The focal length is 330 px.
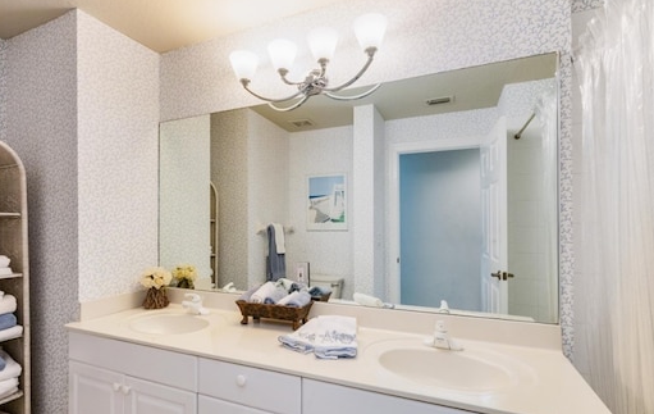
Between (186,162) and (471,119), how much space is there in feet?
5.26

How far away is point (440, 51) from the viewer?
1.46 m

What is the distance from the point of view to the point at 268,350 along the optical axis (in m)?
1.23

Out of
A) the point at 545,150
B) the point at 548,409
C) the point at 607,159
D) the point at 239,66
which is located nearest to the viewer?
the point at 548,409

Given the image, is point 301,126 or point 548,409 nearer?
point 548,409

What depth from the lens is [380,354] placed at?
47.9 inches

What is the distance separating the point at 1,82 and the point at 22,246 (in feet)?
3.42

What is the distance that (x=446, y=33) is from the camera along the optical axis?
1.45 m

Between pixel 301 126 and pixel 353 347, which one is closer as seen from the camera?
pixel 353 347

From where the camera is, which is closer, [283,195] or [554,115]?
[554,115]

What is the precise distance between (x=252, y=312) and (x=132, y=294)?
0.83 m

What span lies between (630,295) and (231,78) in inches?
77.9

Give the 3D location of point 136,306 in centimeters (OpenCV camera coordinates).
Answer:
(-112, 59, 185)

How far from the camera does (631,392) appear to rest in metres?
1.03

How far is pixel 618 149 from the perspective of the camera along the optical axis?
1072 mm

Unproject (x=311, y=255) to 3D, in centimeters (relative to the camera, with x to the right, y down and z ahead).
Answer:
(-9, 26, 171)

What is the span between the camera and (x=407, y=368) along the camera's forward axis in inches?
50.2

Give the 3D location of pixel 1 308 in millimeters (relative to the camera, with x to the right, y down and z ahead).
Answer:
(-1557, 485, 1485)

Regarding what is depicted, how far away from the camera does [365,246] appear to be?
62.6 inches

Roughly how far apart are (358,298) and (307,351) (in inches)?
16.6

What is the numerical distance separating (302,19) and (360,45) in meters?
0.43

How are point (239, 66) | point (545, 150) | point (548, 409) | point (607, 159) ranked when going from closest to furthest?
point (548, 409) < point (607, 159) < point (545, 150) < point (239, 66)

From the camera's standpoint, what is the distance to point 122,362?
1391 mm
